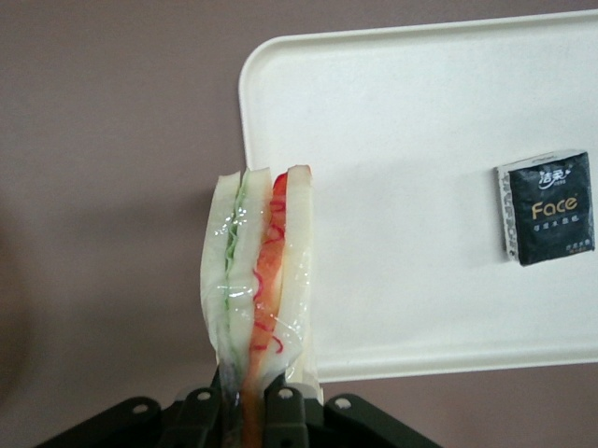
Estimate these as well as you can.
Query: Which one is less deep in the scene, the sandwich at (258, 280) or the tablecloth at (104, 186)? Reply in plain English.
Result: Between the tablecloth at (104, 186) and the sandwich at (258, 280), the nearer to the camera turns out to be the sandwich.
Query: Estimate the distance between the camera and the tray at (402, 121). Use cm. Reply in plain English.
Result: Looking through the camera, the tray at (402, 121) is about 27 cm away.
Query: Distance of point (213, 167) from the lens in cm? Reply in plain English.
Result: Point (213, 167) lies at roughly 28 cm from the camera.
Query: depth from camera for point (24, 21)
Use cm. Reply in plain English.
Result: The range from the camera to point (24, 21) is 25 cm.
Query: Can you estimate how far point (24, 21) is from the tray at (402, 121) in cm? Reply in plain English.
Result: Measured point to point, the tray at (402, 121) and point (24, 21) are 28 cm apart.
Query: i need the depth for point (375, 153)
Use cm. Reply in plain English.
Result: Measured from the camera, point (375, 153) is 27 cm away.
